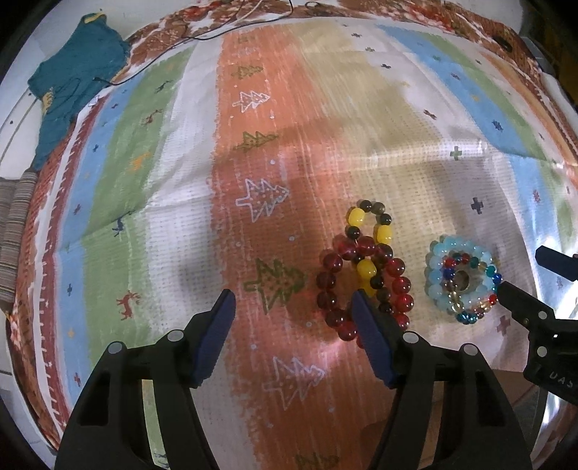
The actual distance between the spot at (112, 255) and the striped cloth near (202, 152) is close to 138 millimeters.
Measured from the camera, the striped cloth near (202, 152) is 192 millimeters away.
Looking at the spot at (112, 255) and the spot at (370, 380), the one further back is the spot at (112, 255).
